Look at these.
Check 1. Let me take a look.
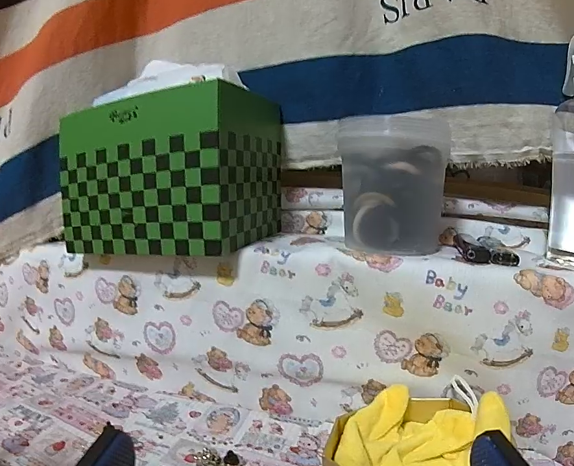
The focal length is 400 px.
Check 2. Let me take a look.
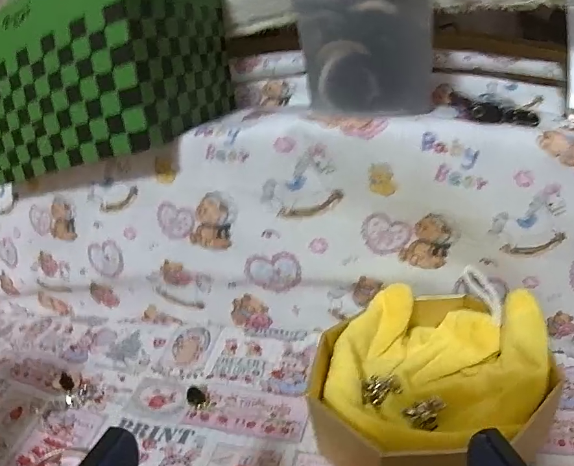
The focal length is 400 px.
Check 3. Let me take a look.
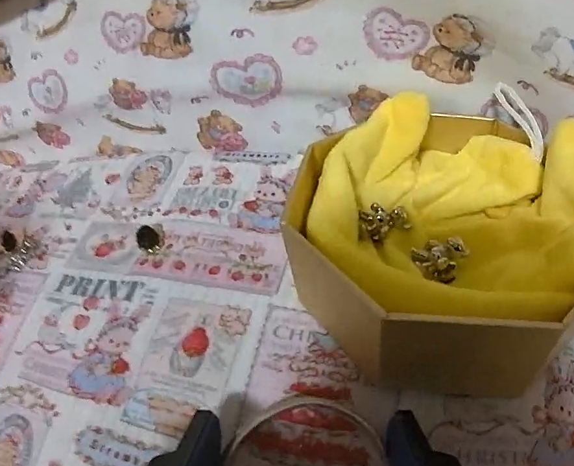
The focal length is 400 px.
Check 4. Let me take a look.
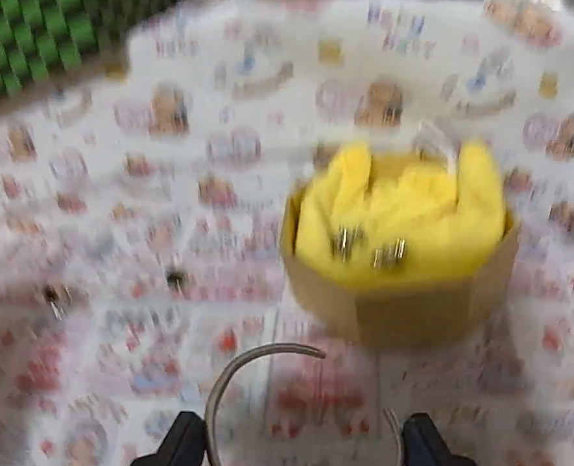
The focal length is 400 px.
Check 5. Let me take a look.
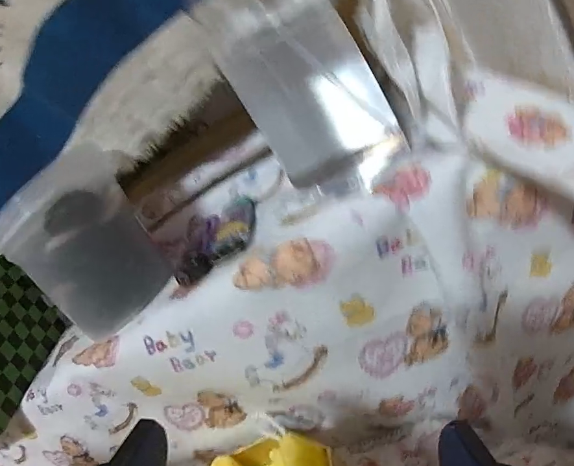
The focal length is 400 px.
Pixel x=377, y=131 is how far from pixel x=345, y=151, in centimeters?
2.3 cm.
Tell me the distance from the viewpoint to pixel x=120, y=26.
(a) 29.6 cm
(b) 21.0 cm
b
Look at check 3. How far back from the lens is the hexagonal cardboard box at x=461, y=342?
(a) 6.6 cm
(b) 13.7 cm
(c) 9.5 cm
c
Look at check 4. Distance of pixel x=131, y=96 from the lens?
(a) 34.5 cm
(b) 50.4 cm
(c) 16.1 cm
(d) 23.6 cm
d
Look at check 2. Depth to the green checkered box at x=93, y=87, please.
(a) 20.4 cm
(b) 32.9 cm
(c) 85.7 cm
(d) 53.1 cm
a
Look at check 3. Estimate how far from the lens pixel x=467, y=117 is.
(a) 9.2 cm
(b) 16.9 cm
b
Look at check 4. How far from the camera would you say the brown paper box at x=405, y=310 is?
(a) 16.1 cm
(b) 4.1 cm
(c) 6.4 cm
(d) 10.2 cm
a
